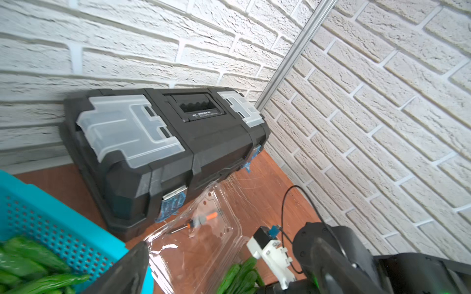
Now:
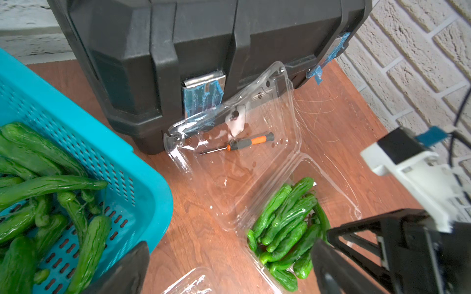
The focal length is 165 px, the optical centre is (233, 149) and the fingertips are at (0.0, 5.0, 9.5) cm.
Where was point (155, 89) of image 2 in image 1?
[145, 205]
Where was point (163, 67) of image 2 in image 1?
[154, 196]
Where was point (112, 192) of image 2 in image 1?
[90, 283]
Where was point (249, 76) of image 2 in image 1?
[201, 181]
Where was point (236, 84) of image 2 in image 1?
[194, 187]
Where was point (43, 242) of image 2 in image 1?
out of view
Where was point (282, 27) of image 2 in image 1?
[218, 158]
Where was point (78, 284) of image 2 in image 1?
out of view
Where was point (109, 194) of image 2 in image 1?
[85, 285]
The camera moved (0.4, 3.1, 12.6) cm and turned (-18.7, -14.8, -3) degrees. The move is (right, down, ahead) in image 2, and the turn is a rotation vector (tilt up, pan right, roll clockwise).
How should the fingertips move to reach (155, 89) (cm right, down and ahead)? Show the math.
Same point in image 1: (145, 205)
Lens distortion: small, but non-square pixels can throw off triangulation
Depth by eye ≈ 12.9 cm
Right of the camera ≈ -6.1 cm
Down from the camera ≈ -4.4 cm
From the fingertips = (right, down, depth) - fingertips = (-6.1, -4.4, 12.9) - (0.0, 5.0, 9.5) = (-6.1, -9.4, 3.4) cm
Between the fingers? no
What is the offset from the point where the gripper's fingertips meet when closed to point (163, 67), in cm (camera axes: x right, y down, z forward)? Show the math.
Same point in image 1: (154, 196)
Lens distortion: small, but non-square pixels can throw off triangulation
Depth by eye ≈ 11.2 cm
Right of the camera ≈ -4.8 cm
Down from the camera ≈ -5.2 cm
From the fingertips = (right, down, depth) - fingertips = (-4.8, -5.2, 11.2) - (0.0, 5.0, 9.5) = (-4.8, -10.2, 1.7) cm
Between the fingers? no
